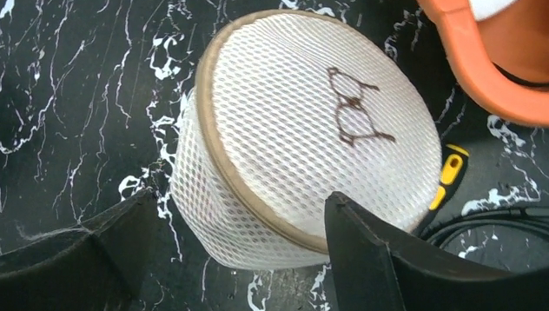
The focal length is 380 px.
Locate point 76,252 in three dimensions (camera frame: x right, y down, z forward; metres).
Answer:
(-0.045, 0.022, 0.082)

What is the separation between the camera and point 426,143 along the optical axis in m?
0.232

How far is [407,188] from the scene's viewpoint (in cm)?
21.1

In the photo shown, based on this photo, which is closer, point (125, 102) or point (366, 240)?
point (366, 240)

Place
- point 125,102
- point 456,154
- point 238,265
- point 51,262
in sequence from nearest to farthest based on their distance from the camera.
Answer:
point 51,262 → point 238,265 → point 456,154 → point 125,102

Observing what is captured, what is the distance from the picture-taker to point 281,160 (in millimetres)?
184

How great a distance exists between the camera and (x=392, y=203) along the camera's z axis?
0.667ft

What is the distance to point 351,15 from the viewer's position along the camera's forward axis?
31.8cm

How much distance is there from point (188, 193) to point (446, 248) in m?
0.204

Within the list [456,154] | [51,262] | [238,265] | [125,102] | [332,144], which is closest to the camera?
[51,262]

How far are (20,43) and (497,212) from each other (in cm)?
45.7

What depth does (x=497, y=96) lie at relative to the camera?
0.646 feet

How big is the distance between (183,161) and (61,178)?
0.641 ft

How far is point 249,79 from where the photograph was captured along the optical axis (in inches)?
7.86

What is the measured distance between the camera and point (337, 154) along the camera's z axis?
0.637ft

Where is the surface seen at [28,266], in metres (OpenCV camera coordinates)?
(-0.048, 0.022, 0.071)

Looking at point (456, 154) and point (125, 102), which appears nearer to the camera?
point (456, 154)

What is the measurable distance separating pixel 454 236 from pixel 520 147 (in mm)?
85

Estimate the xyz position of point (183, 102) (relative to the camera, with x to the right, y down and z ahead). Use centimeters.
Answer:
(-8.2, -4.7, 33.6)

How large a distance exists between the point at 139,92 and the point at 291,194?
224mm

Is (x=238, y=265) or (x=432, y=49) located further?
(x=432, y=49)

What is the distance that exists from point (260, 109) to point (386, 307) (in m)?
0.127

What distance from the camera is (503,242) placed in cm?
29.1
